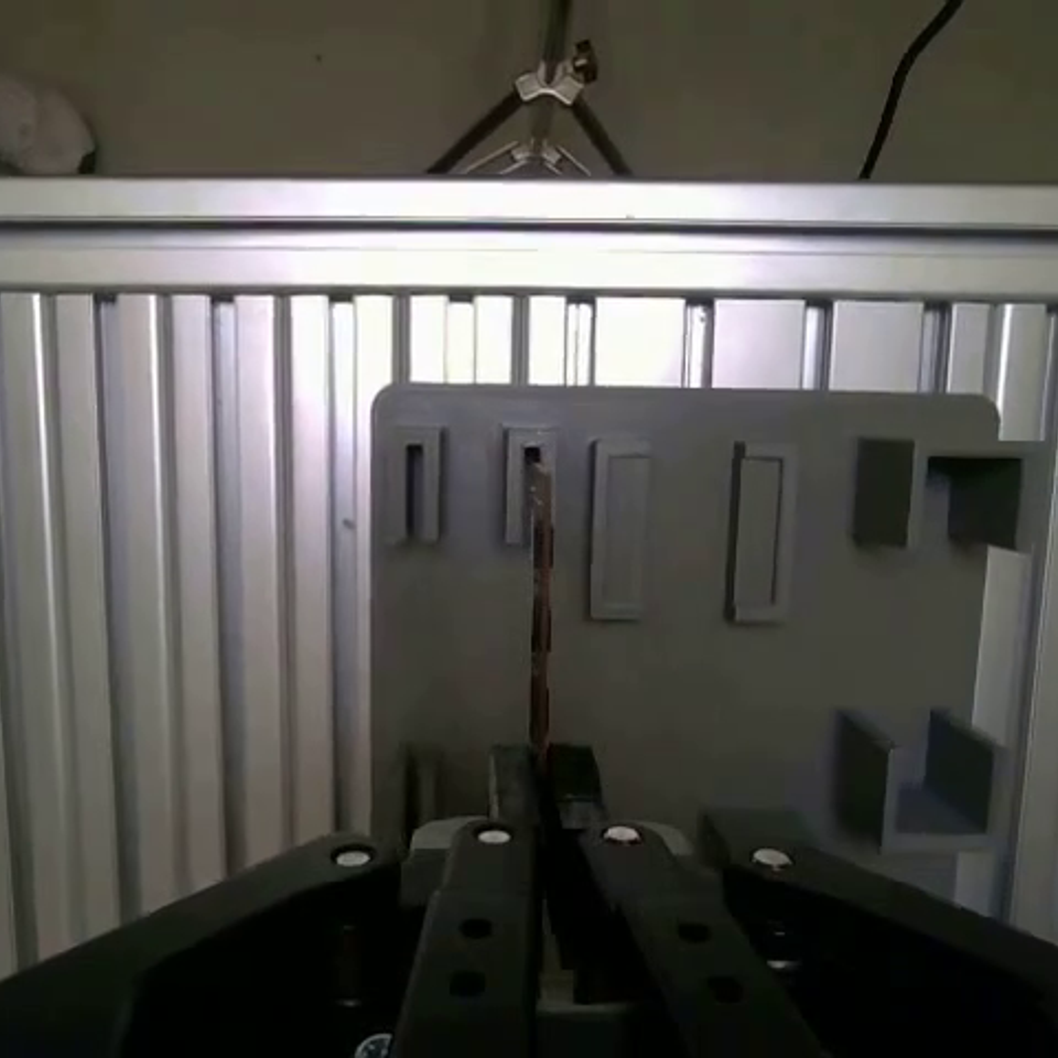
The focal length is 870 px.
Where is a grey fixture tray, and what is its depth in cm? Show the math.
Position in the image: (772, 552)
Endpoints: (374, 625), (975, 644)
Size in the image = √((975 − 374)² + (644 − 625)²) = 601 px
Actual size ≈ 20.5 cm
Distance = focal length × actual size / size in the image = 870 × 20.5 / 601 = 29.7 cm
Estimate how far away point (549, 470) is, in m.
0.268
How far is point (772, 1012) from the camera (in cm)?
7.7
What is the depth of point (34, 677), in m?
0.306
